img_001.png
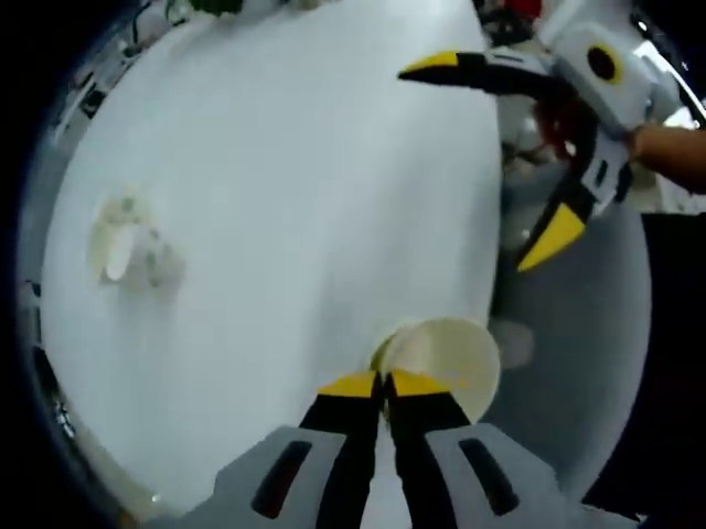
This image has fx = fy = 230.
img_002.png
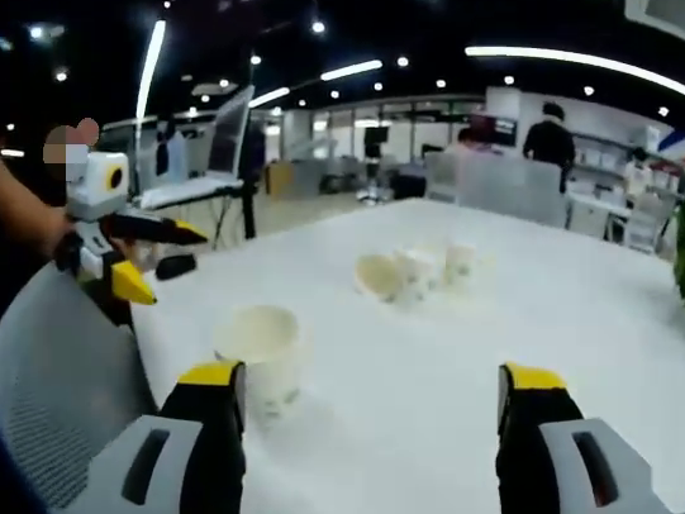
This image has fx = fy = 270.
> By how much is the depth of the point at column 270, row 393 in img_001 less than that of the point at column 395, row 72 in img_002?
4465 mm
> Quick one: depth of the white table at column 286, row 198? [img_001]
215 mm
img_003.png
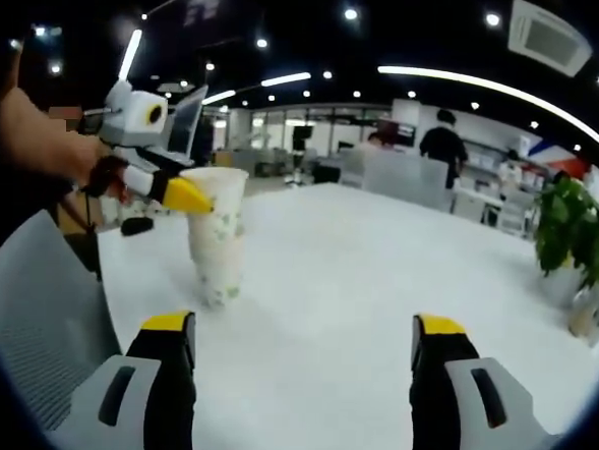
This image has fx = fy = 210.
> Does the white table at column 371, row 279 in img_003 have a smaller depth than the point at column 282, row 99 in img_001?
no
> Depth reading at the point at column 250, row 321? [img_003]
251 mm
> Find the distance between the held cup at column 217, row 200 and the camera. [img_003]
199 mm
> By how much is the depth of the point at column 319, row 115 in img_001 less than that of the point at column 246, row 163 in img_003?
5057 mm
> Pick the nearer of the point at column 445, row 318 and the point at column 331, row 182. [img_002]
the point at column 445, row 318
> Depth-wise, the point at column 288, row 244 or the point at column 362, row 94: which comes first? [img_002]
the point at column 288, row 244
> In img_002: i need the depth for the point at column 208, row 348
294 mm
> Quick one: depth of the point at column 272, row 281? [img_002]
468 mm
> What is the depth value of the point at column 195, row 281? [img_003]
310 mm
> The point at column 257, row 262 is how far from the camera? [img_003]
390 mm
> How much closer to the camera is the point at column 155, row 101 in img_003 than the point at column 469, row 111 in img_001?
91 mm
